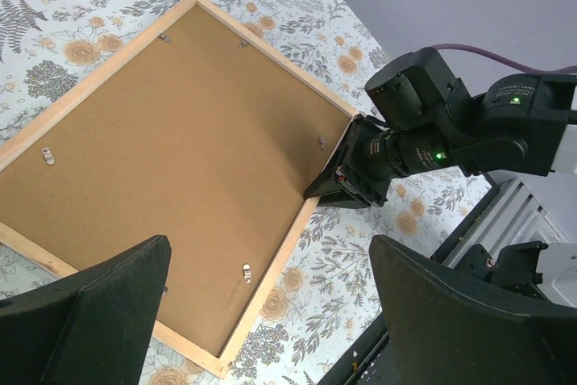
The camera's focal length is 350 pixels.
Aligning the TCP with the small metal clip at [47, 155] requires a shift to the left.
From the hand's current position, the brown backing board at [190, 158] is to the left.
Ignoring sideways offset, the small metal clip at [47, 155] is ahead of the fingertips along the gripper's pointing direction by 20.6 cm.
The forward distance from the fingertips along the gripper's pointing direction to the brown backing board at [190, 158] is 24.7 cm.
